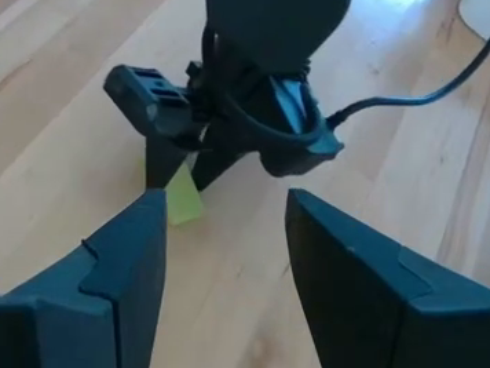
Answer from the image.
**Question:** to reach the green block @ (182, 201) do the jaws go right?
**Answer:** No.

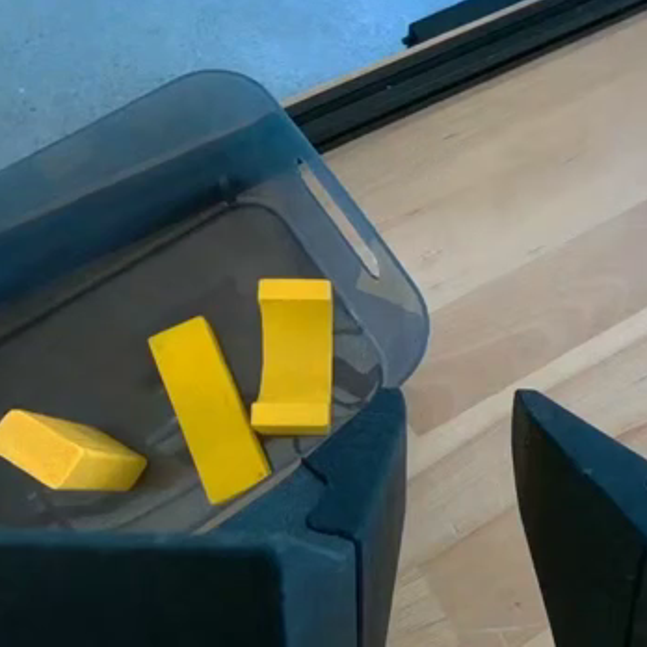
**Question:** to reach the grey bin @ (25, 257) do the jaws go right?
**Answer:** No.

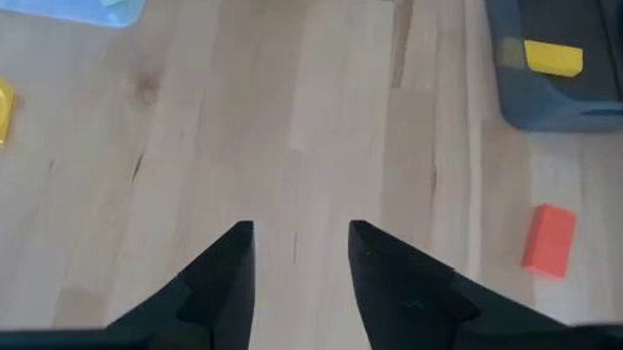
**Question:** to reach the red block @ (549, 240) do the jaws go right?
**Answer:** Yes.

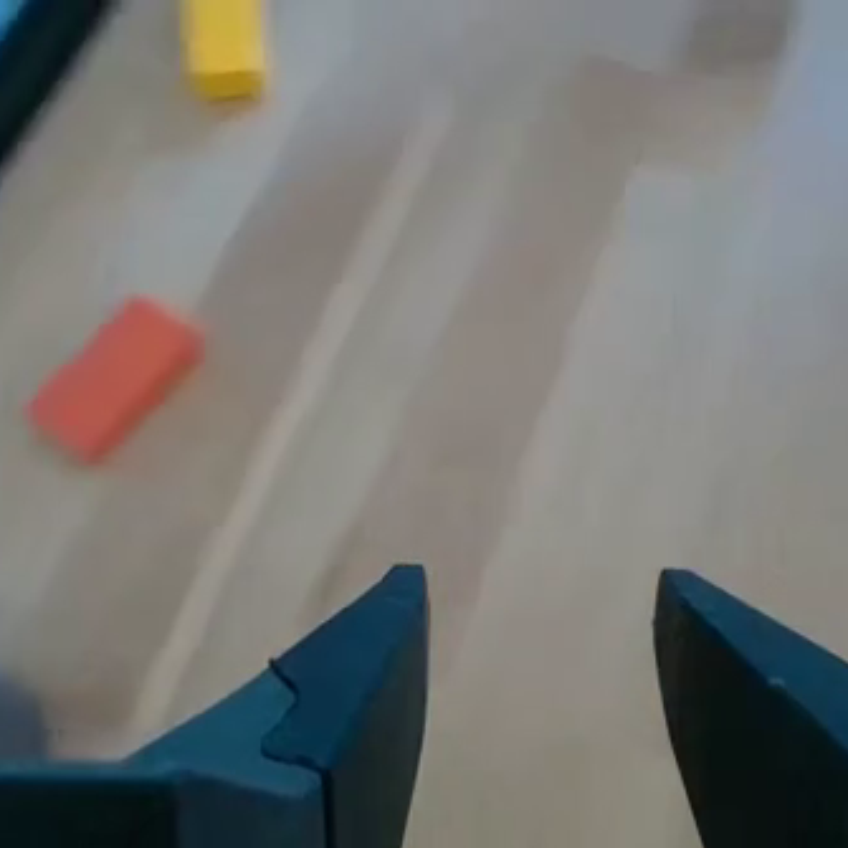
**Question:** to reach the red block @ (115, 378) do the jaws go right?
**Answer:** No.

